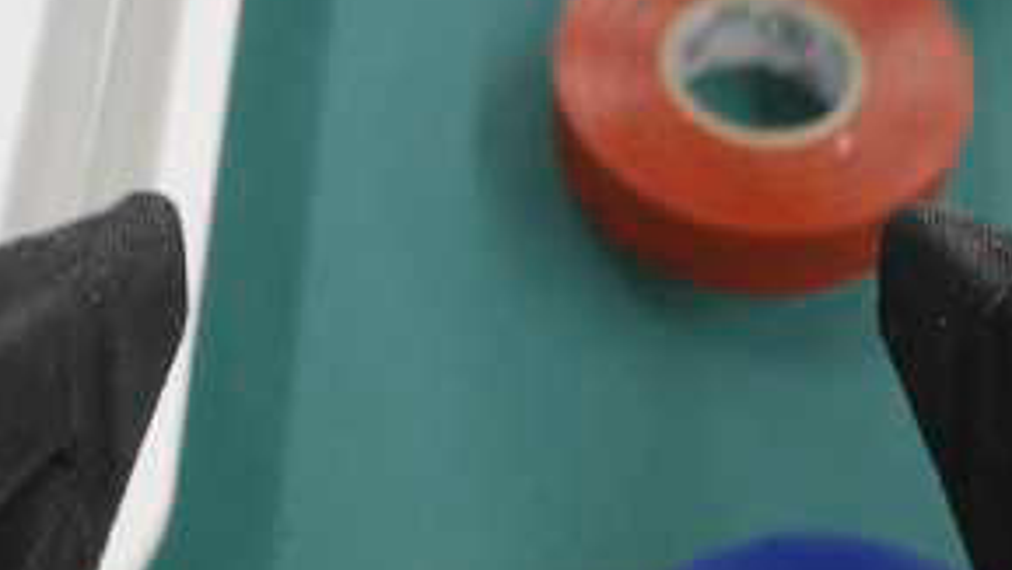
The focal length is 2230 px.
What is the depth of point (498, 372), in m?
0.373
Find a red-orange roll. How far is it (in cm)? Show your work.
Location: (730, 204)
Opposite edges: (558, 104), (971, 104)
Span in pixels = 971 - 558 = 413 px
Physical span ~ 7.3 cm
Depth = focal length * physical span / span in pixels = 2230 * 7.3 / 413 = 39.4 cm
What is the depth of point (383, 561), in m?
0.350
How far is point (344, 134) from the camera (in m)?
0.403
